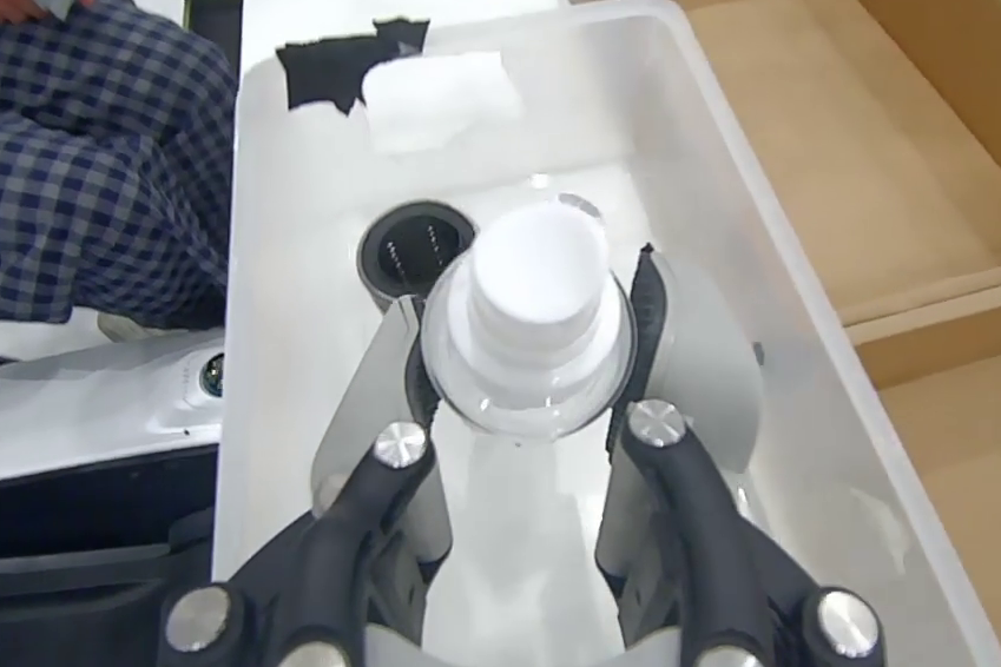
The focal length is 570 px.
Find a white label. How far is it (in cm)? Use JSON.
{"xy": [439, 101], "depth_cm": 26.6}
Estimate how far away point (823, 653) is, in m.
0.064
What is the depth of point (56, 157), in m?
0.448
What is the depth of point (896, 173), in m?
0.320
